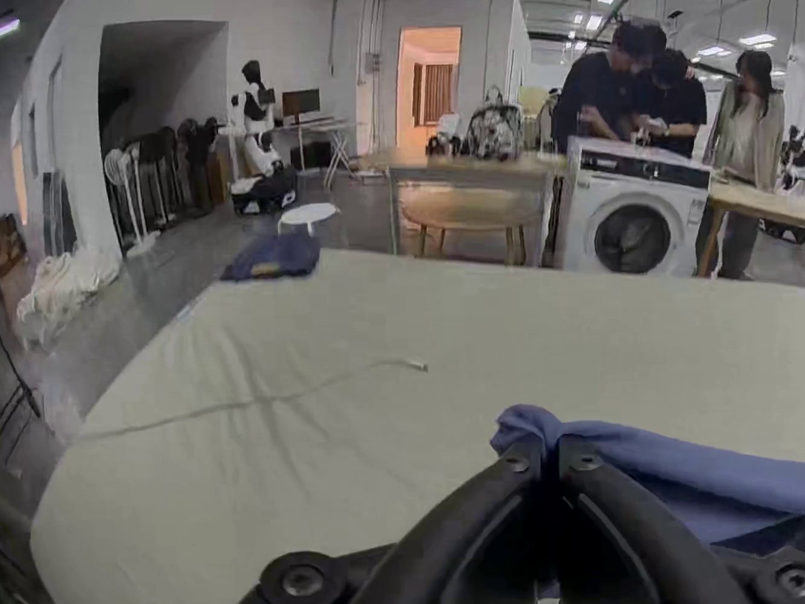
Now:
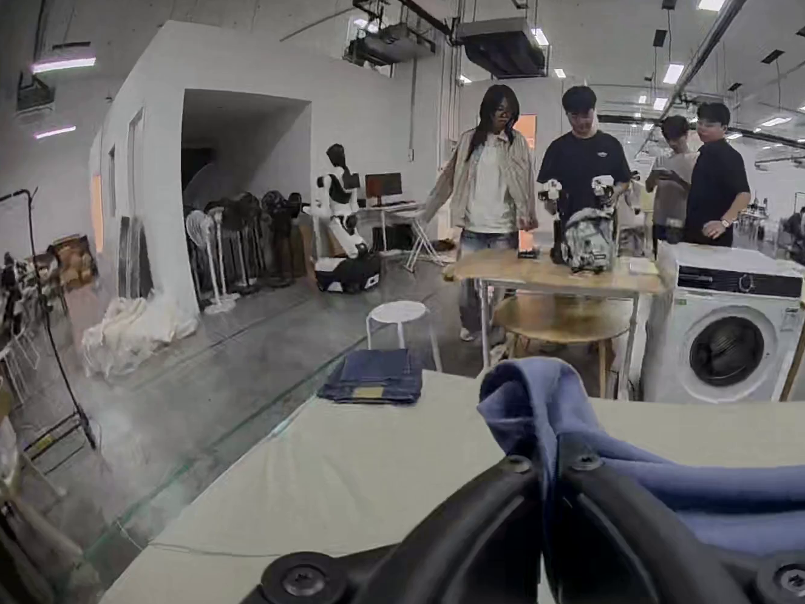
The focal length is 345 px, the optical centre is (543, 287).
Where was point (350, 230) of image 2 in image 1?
[266, 148]
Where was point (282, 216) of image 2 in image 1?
[198, 143]
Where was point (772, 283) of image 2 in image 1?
[678, 173]
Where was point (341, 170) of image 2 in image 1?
[256, 86]
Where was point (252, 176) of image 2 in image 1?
[168, 108]
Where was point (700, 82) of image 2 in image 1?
[639, 5]
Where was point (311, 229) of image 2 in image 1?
[227, 153]
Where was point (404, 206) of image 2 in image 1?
[322, 122]
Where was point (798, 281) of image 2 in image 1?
[705, 175]
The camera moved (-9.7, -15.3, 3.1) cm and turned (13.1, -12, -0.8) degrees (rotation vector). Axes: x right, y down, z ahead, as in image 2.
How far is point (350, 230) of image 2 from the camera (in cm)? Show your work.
Same point in image 1: (266, 148)
Lens distortion: too large to triangulate
Depth by eye: about 325.7 cm
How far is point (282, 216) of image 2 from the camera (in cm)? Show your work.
Same point in image 1: (198, 143)
Lens distortion: too large to triangulate
Depth by eye: about 339.0 cm
